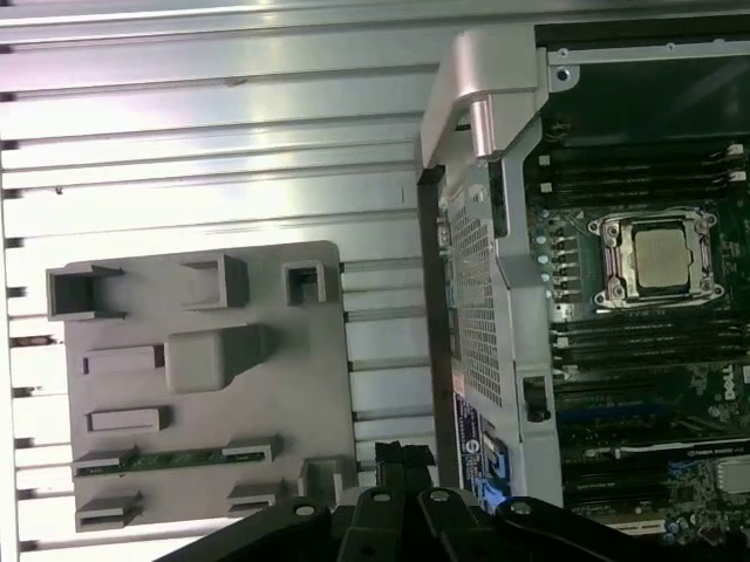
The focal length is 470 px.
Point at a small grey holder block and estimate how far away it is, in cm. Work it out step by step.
Position in the image: (74, 286)
Edges: (86, 265), (86, 320)
Size in the image = 320 − 265 = 55 px
Real size ≈ 3.9 cm
Depth = focal length × real size ÷ size in the image = 470 × 3.9 ÷ 55 = 33.3 cm
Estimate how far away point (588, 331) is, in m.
0.35
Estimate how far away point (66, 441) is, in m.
0.36
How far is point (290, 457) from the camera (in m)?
0.36
